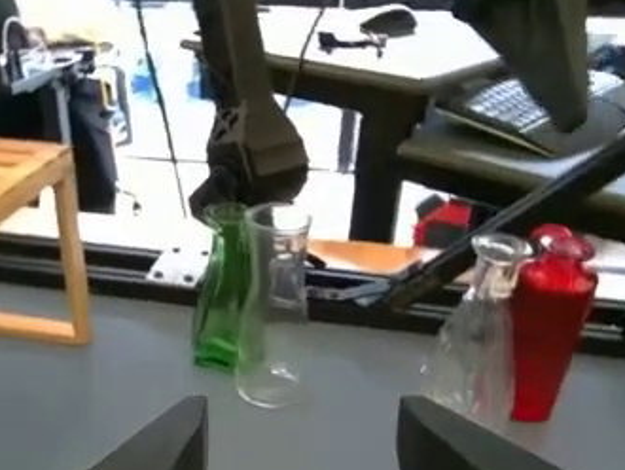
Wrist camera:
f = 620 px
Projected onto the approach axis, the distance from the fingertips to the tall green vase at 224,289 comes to 359 mm.
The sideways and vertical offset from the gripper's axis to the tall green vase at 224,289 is 27 mm to the left and 90 mm down.
